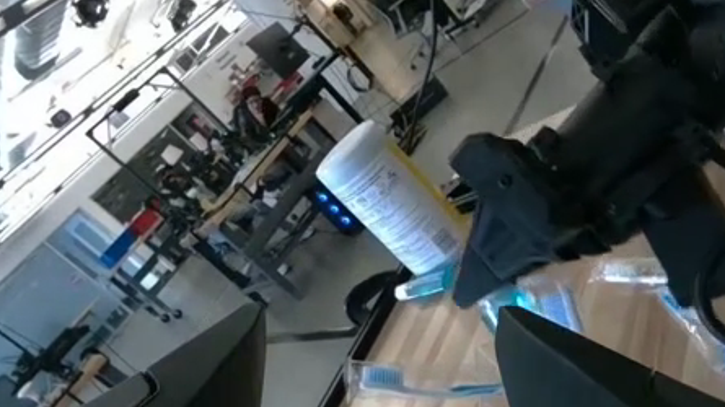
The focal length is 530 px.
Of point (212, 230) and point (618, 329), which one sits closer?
point (618, 329)

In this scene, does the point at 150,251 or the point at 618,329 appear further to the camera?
the point at 150,251

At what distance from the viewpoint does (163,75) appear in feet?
16.312

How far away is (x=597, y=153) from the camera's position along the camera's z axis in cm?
24.3

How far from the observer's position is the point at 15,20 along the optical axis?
3551 mm

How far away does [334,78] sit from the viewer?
14.551 ft

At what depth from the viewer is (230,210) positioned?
11.958 feet

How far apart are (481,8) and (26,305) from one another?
4.778m

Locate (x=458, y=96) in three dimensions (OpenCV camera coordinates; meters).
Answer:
(0.720, -0.797, 4.060)

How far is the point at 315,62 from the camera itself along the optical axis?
4259 mm

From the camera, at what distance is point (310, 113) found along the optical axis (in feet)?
13.171

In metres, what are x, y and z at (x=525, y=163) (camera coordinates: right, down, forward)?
(0.064, -0.015, 0.211)

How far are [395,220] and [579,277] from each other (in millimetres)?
243

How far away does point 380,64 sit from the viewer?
4775 mm

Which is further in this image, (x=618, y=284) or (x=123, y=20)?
(x=123, y=20)

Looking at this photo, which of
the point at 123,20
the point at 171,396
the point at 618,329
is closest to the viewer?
the point at 171,396

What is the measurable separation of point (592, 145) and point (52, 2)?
4.399 meters

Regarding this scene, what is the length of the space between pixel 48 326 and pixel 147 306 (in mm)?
849

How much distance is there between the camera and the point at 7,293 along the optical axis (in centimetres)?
416.8

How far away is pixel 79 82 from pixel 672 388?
5.661m

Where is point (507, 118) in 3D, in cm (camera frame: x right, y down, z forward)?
(84.1, -49.2, 313.5)

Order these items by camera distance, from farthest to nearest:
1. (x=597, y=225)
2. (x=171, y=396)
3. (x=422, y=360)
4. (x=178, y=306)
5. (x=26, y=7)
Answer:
(x=178, y=306)
(x=26, y=7)
(x=422, y=360)
(x=597, y=225)
(x=171, y=396)

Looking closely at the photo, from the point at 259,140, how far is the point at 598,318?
150.17 inches
